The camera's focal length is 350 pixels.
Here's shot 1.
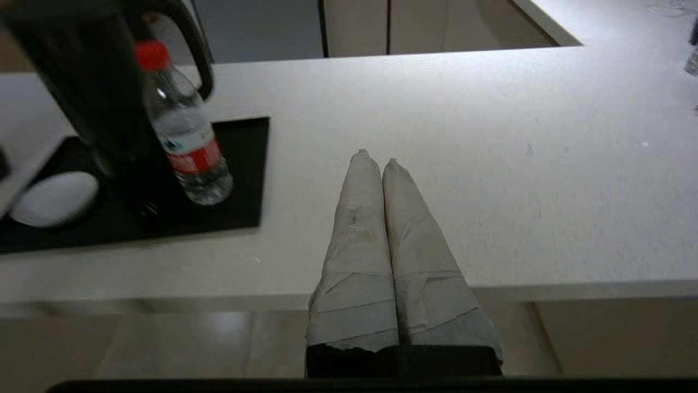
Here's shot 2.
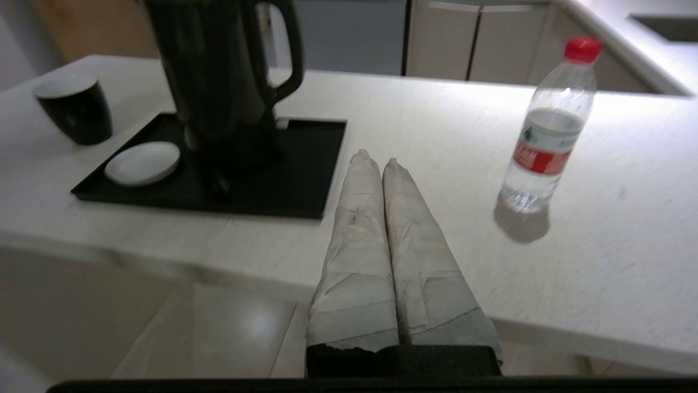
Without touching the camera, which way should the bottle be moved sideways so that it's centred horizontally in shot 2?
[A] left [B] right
A

